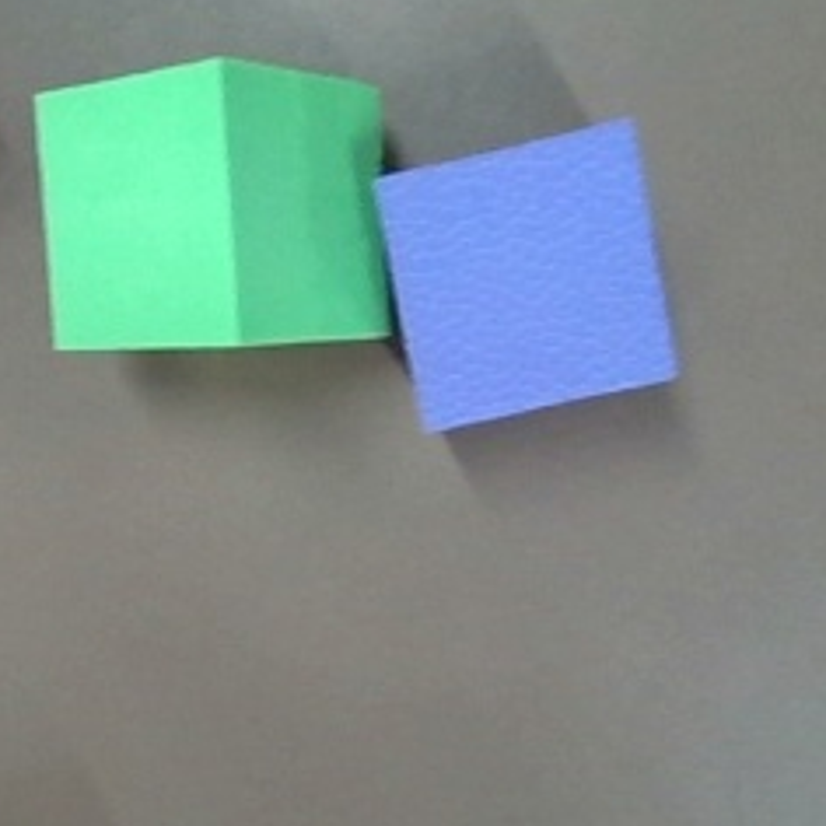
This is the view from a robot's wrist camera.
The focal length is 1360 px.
- width of the purple block at x=526, y=278? A rough figure will do. Answer in a sentence.
- The estimated width of the purple block at x=526, y=278 is 2 inches.
- Guess how far the green block at x=208, y=187 is from the lens. A rough figure will do. Answer in a sentence.
- The scene depth at the green block at x=208, y=187 is 12 inches.
- How far do you reckon the green block at x=208, y=187 is from the purple block at x=526, y=278? A rough figure will do. Answer in a sentence.
- Measured in 3D, the distance from the green block at x=208, y=187 to the purple block at x=526, y=278 is 3 inches.
